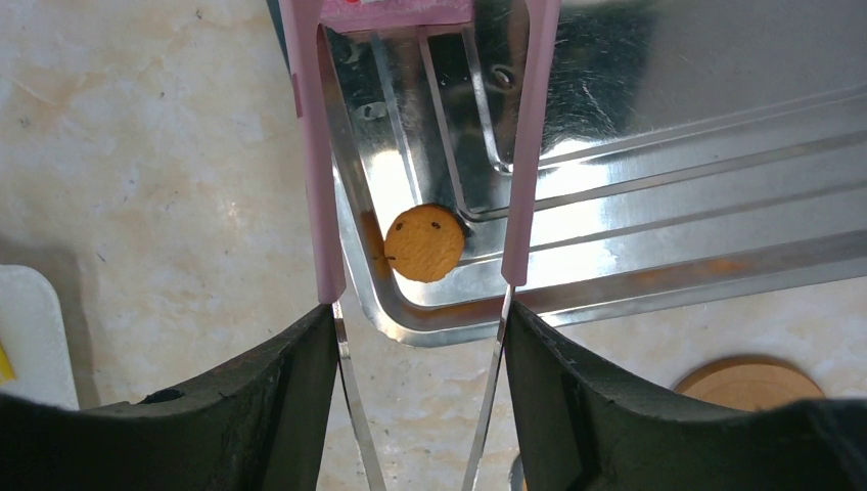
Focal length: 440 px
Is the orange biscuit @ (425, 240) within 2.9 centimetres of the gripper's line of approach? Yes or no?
No
